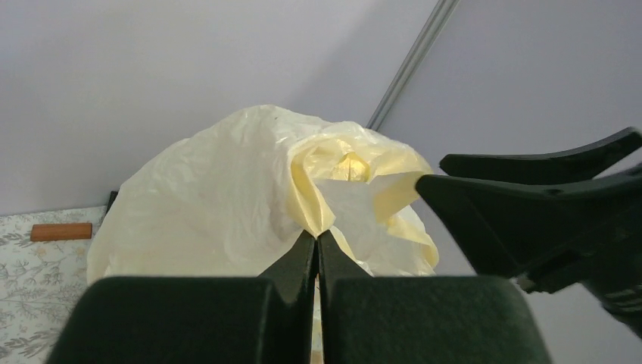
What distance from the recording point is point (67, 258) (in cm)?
59.2

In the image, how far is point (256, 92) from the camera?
2.280 ft

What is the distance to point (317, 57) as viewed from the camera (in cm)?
71.0

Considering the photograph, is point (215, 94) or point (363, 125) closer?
point (215, 94)

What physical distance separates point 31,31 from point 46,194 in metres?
0.320

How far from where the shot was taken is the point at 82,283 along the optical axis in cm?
57.4

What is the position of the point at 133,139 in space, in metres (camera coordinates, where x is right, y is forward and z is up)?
(-0.366, 0.626, 0.090)

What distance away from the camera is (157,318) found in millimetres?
32

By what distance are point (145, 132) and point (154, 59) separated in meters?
0.153

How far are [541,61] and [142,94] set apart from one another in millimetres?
766

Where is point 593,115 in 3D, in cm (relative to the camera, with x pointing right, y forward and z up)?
(49.7, 59.1, 12.8)

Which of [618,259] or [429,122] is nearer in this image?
[618,259]

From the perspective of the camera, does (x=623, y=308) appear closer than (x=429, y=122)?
Yes

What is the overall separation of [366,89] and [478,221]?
0.720m

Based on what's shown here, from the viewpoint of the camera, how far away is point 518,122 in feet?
2.261

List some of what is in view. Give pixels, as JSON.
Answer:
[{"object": "bag", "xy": [219, 189]}]

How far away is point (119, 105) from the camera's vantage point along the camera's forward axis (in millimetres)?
564

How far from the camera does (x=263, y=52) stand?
0.636 m
